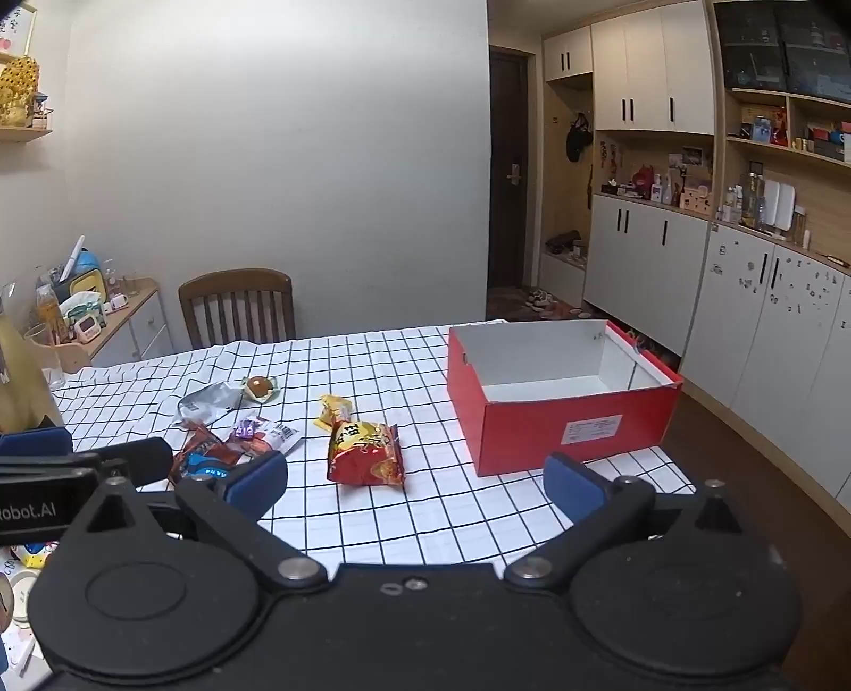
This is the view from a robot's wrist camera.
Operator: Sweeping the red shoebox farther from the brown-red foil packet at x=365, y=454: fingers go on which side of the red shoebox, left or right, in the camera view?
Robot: left
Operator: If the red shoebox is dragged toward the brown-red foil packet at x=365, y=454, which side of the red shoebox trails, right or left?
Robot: right
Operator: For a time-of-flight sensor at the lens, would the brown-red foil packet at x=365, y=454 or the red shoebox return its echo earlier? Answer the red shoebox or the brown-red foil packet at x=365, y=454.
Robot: the brown-red foil packet
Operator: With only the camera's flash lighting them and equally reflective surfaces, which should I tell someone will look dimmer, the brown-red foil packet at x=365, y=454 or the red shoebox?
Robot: the red shoebox
